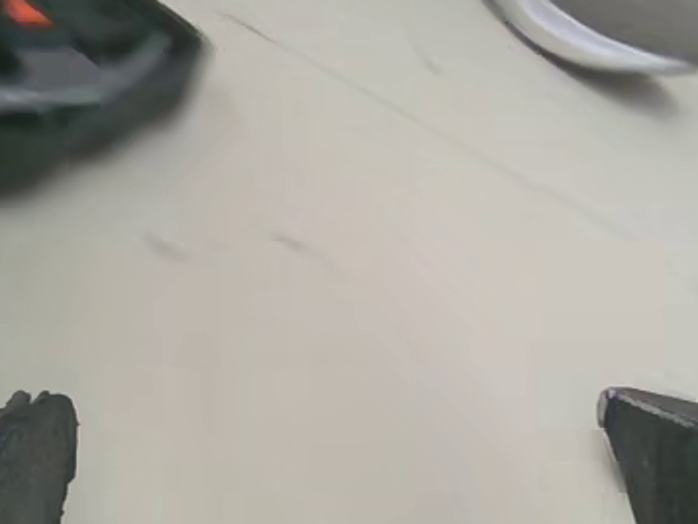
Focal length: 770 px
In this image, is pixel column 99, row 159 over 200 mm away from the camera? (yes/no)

yes

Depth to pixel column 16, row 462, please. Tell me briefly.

About 75 mm.

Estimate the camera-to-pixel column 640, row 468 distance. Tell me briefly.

Its depth is about 94 mm.

